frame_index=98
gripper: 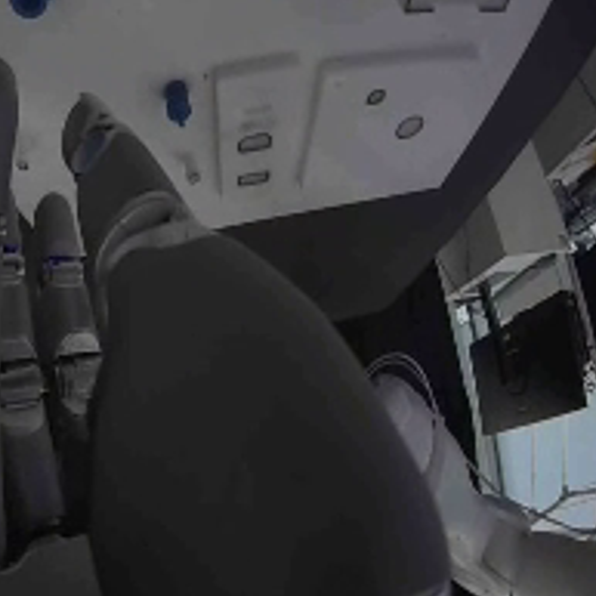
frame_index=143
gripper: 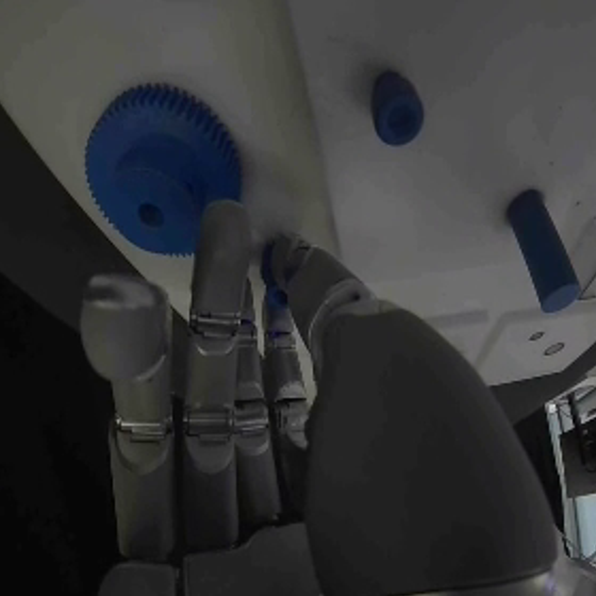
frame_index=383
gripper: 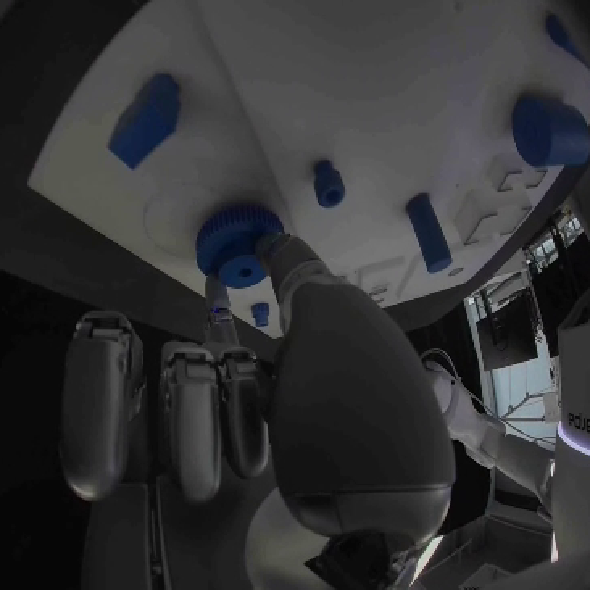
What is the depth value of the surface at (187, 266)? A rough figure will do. 16 cm.
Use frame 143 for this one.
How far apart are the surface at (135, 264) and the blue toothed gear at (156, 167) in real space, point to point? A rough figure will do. 8 cm.
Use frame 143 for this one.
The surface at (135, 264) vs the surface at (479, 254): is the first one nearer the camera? Nope.
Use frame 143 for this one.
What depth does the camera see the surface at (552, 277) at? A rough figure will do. 7 cm.
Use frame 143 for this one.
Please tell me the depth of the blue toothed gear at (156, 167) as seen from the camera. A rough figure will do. 8 cm.
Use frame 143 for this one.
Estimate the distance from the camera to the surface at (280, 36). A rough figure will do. 7 cm.
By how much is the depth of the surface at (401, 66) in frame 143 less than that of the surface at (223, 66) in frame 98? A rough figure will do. 15 cm.
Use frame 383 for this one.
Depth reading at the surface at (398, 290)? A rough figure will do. 30 cm.
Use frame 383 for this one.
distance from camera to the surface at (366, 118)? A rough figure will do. 8 cm.
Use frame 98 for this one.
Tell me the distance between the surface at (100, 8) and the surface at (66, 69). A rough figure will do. 4 cm.
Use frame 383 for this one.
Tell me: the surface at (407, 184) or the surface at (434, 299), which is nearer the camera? The surface at (407, 184).
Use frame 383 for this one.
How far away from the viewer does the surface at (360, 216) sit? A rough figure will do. 13 cm.
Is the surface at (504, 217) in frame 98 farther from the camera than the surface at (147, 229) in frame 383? Yep.
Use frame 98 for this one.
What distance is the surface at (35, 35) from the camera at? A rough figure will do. 15 cm.
